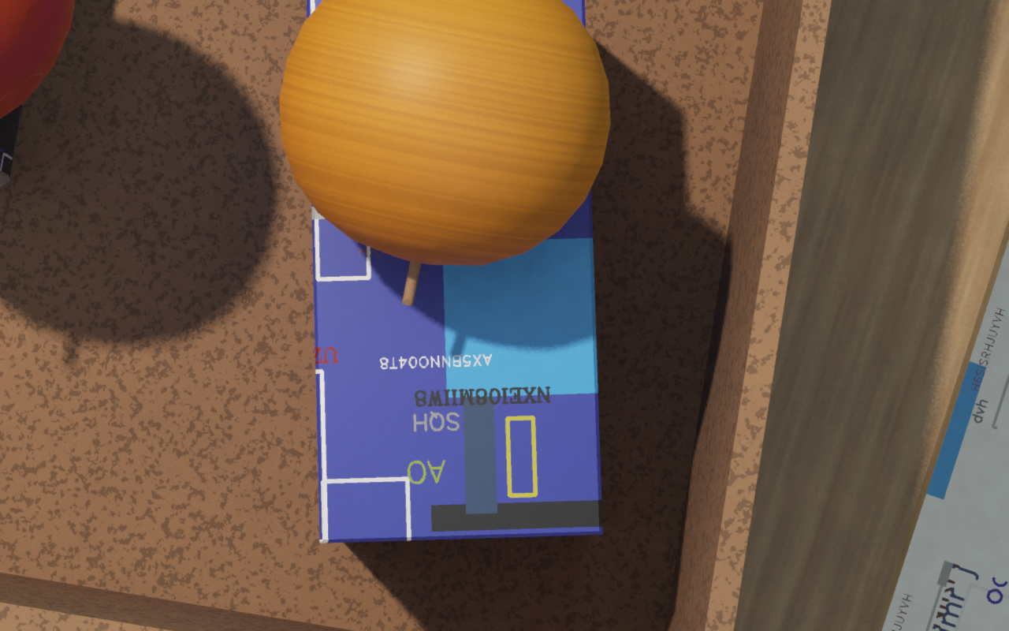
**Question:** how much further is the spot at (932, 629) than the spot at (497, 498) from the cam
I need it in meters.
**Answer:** About 0.796 meters.

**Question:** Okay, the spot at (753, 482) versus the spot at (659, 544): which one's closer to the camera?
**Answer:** The spot at (753, 482).

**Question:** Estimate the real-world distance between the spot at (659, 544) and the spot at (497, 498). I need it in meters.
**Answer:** About 0.090 meters.

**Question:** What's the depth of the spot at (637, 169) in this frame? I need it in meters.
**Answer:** About 0.670 meters.

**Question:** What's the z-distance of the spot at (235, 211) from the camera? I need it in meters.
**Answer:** About 0.668 meters.

